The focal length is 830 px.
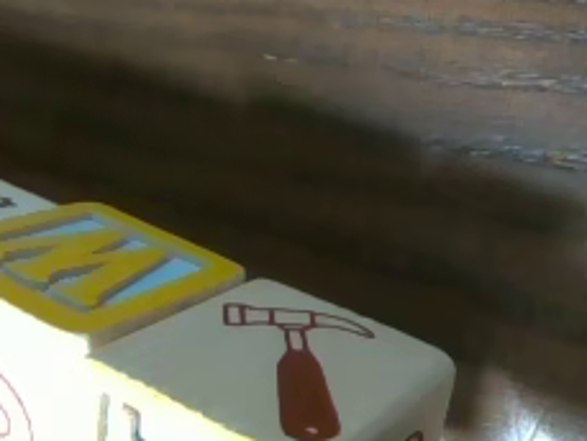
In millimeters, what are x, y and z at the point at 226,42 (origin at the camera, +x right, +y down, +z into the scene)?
(-10, -28, 132)

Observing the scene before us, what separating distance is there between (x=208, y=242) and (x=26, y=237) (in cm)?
3.1

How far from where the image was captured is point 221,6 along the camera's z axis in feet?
0.434

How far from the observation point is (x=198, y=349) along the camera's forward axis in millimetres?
95

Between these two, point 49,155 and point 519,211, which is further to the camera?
point 49,155

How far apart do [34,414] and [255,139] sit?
0.175 ft

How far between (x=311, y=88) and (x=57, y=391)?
5.6cm

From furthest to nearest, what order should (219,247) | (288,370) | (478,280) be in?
(219,247)
(478,280)
(288,370)

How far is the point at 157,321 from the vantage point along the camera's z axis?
0.100 metres

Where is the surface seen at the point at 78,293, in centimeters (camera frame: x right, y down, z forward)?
(-2.5, 0.9, 10.3)

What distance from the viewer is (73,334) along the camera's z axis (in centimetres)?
9.3

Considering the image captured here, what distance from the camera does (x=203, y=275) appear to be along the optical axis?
4.38 inches

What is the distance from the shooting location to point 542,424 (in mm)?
109

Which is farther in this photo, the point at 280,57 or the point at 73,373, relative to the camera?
the point at 280,57

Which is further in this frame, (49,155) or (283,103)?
(49,155)

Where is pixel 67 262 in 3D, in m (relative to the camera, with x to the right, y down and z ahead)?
(-0.028, 0.005, 0.111)

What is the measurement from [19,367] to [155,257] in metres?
0.024

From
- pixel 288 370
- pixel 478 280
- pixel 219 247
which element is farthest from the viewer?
pixel 219 247

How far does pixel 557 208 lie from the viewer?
0.105 meters

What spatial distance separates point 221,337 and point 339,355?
0.045 ft

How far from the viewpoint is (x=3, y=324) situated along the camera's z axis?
99 mm

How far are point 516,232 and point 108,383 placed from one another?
5.4cm

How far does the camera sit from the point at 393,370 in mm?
94
